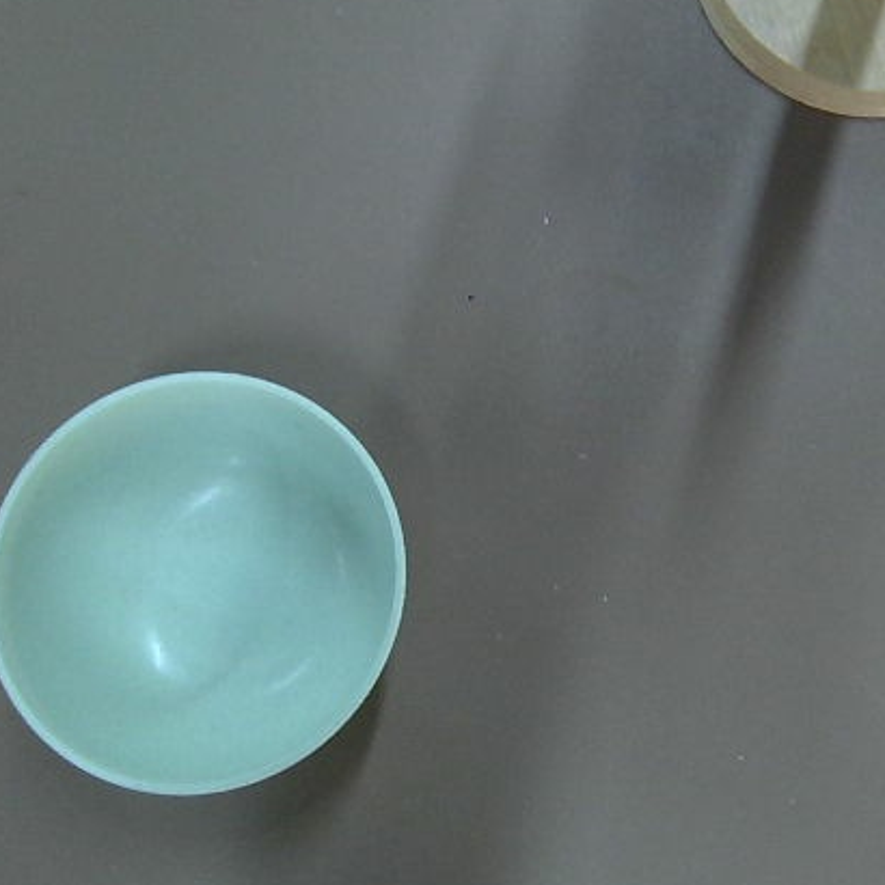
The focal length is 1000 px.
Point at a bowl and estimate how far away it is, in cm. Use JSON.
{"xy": [197, 555], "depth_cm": 37.7}
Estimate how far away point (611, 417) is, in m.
0.397
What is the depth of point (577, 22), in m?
0.428
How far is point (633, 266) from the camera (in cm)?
40.9
